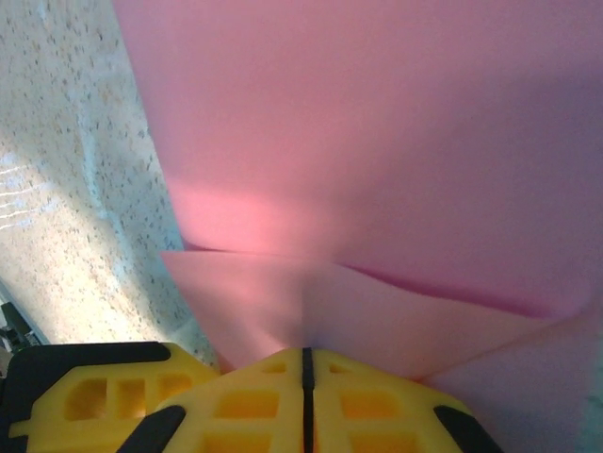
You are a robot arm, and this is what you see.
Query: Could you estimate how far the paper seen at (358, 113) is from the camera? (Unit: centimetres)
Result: 6.3 centimetres.
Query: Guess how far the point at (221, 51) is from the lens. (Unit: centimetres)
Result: 8.0 centimetres.
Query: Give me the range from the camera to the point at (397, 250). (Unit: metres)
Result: 0.067 metres.
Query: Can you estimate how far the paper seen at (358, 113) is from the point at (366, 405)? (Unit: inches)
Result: 2.1 inches.
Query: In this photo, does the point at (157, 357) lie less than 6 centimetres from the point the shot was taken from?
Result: Nope.
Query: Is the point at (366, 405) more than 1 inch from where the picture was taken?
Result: Yep.
